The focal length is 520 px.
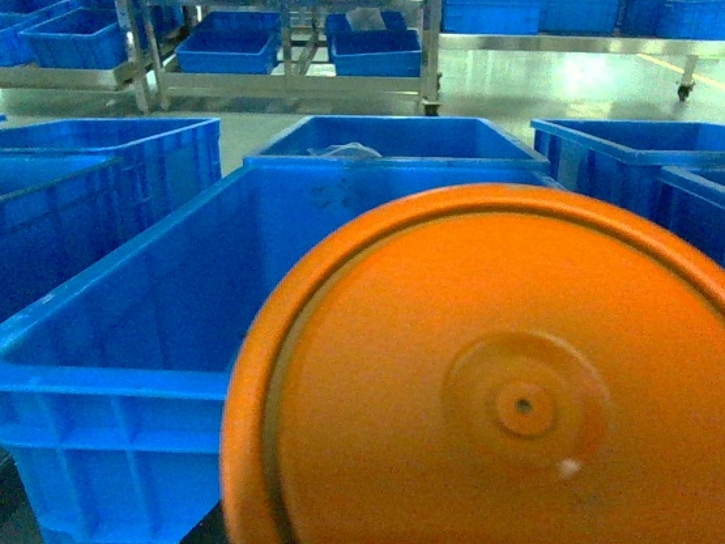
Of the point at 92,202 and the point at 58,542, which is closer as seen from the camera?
the point at 58,542

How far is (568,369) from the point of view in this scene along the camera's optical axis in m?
0.098

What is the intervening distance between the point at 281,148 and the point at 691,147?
786 mm

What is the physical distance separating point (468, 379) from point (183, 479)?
0.149 m

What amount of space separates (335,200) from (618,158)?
34.4 cm

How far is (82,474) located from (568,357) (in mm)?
189

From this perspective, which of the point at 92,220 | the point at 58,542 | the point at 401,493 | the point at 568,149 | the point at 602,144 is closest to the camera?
the point at 401,493

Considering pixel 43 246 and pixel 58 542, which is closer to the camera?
pixel 58 542

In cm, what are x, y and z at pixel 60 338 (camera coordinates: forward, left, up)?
(23.9, 13.5, -3.0)

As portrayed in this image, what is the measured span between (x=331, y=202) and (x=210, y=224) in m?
0.175

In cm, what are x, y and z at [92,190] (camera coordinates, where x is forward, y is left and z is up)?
(55.7, 28.1, 8.5)

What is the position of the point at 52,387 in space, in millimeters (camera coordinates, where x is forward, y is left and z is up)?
(184, 107, -40)

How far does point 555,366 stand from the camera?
0.322 ft

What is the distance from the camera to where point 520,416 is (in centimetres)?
9.3

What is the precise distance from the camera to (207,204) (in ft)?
1.385

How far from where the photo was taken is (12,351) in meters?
0.212

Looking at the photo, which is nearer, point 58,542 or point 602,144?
point 58,542

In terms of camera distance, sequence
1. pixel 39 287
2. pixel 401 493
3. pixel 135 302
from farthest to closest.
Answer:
pixel 39 287 > pixel 135 302 > pixel 401 493

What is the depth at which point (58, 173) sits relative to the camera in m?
0.611

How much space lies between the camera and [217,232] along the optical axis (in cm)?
44.6

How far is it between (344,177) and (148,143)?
33.0cm

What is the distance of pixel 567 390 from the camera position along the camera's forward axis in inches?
3.79

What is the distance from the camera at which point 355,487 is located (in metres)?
0.089
